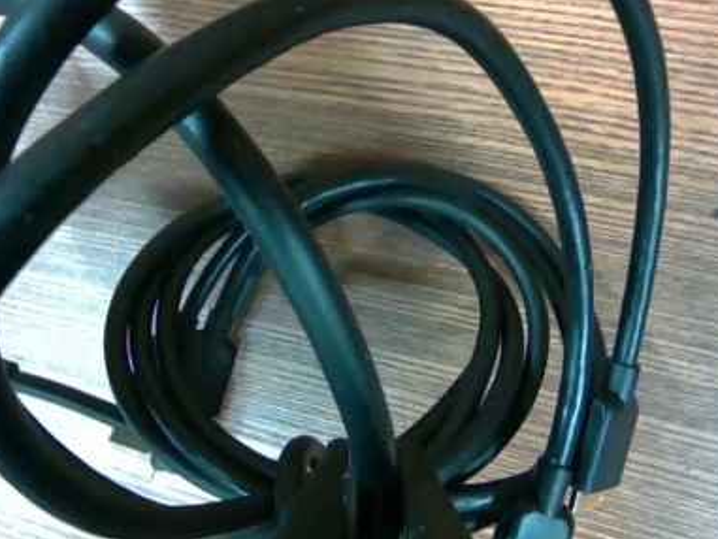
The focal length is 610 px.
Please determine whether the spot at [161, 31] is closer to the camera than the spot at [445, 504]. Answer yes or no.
no
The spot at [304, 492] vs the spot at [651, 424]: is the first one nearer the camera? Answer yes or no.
yes
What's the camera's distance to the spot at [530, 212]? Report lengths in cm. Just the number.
19.2
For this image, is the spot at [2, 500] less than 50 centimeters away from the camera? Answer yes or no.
yes
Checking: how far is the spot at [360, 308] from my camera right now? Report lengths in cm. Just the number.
21.2
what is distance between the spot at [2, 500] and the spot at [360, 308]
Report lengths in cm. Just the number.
18.2
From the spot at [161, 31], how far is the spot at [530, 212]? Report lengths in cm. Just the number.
14.2
